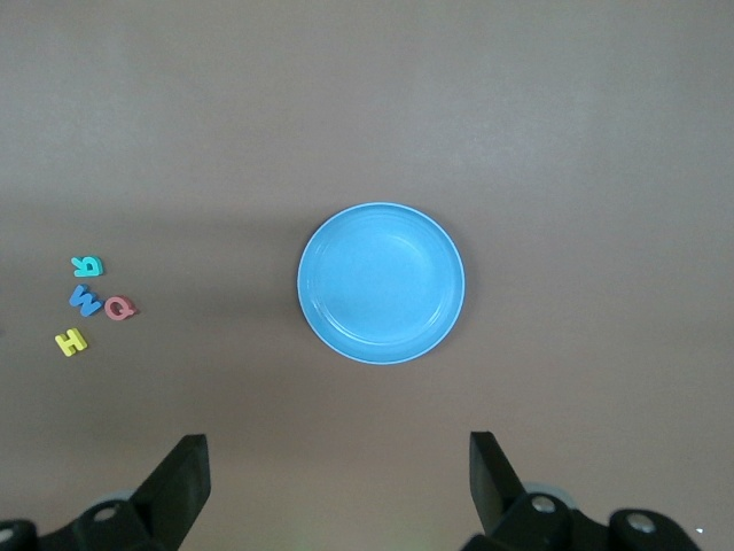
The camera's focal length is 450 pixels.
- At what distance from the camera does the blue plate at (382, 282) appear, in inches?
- 21.4 inches or so.
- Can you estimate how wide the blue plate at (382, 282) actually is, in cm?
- Maybe 19.8 centimetres.
